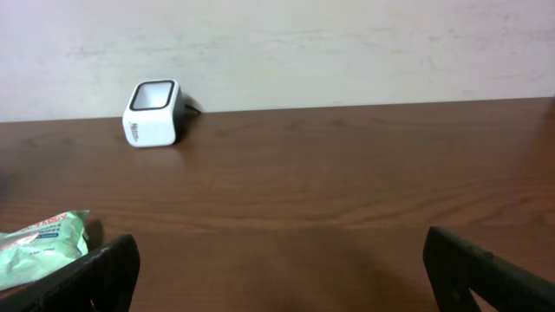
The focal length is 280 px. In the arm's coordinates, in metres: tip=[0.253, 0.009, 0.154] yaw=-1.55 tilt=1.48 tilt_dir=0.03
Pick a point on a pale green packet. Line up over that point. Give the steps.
Pale green packet: pixel (39, 248)
Going straight down, the gripper lands: below the picture
Gap right in the picture ≈ -0.241 m
Gap up in the picture ≈ 0.124 m
Picture right, in the arm's axes = (cos(yaw), sin(yaw)) = (cos(-1.55), sin(-1.55)) = (0.021, -1.000)
Picture up, in the arm's axes = (-sin(yaw), cos(yaw)) = (1.000, 0.021)
Move = gap right · picture right + gap up · picture up = -0.241 · (0.021, -1.000) + 0.124 · (1.000, 0.021) = (0.119, 0.244) m
Goal = tip + move = (0.253, 0.009) + (0.119, 0.244) = (0.372, 0.253) m
Length of the move = √(0.119² + 0.244²) = 0.271 m
Lined up before the move (within 0.02 m)? 0.271 ≥ 0.02, so no
